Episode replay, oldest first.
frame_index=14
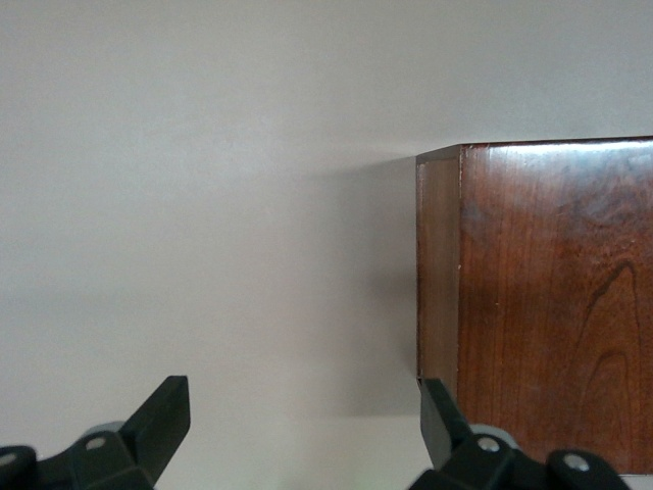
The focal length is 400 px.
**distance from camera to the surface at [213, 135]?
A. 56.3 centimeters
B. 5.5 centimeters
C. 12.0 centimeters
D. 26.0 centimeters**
A

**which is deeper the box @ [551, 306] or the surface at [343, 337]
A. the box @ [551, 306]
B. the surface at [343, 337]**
B

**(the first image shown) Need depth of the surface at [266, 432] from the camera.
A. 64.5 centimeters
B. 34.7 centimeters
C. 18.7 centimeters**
A

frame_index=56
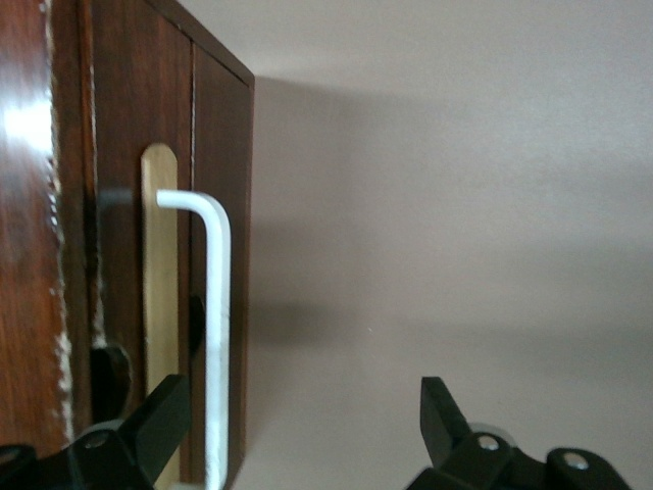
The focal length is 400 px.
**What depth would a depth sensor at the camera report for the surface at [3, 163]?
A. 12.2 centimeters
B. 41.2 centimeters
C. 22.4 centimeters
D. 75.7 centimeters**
A

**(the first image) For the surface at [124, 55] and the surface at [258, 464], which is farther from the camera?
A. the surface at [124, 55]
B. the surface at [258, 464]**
B

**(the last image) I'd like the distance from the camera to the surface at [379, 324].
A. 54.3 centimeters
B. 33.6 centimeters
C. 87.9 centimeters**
B

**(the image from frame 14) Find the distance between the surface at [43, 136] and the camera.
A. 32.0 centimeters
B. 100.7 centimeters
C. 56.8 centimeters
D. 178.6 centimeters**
C

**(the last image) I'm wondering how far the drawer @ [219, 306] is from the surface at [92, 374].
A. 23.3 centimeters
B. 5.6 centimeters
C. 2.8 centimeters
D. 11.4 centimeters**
B

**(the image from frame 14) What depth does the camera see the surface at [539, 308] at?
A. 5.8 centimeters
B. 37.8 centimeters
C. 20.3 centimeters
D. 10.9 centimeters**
B

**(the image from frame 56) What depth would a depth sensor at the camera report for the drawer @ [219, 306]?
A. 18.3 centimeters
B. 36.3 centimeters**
A

